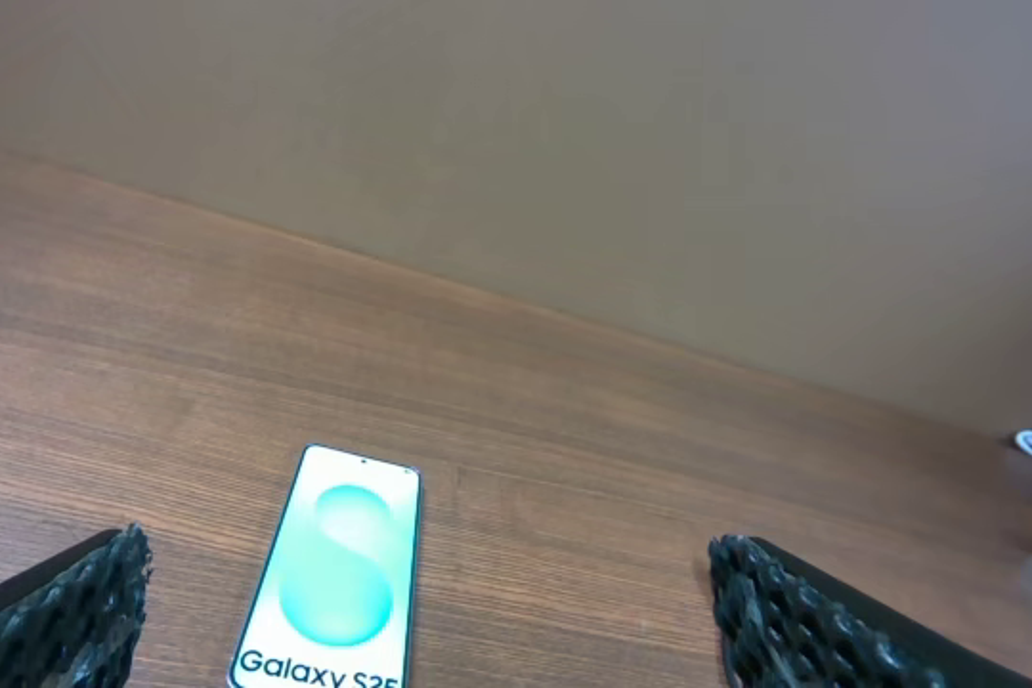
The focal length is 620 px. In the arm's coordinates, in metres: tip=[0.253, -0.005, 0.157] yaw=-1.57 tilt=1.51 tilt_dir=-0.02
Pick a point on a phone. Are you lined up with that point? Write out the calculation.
Phone: pixel (327, 627)
Spot straight below the gripper: below the image
Offset right in the image ≈ 0.003 m
Offset up in the image ≈ 0.101 m
Image right, in the arm's axes = (cos(yaw), sin(yaw)) = (cos(-1.57), sin(-1.57)) = (0.001, -1.000)
Image up, in the arm's axes = (-sin(yaw), cos(yaw)) = (1.000, 0.001)
Move = offset right × image right + offset up × image up = 0.003 × (0.001, -1.000) + 0.101 × (1.000, 0.001) = (0.101, -0.003) m
Goal = tip + move = (0.253, -0.005) + (0.101, -0.003) = (0.354, -0.008) m
Distance to move = √(0.101² + (-0.003)²) = 0.101 m
Lined up (within 0.02 m)? 0.101 ≥ 0.02, so no
